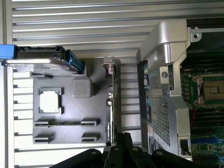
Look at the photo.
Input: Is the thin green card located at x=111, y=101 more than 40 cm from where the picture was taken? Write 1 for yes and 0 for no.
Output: 0
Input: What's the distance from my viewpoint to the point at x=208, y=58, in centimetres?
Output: 33.0 cm
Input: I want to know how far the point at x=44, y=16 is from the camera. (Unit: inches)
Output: 14.1 in
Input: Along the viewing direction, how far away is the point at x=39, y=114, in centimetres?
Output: 33.1 cm
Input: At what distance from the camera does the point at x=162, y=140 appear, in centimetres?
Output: 22.9 cm
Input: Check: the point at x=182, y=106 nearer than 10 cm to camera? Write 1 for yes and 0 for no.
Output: 0
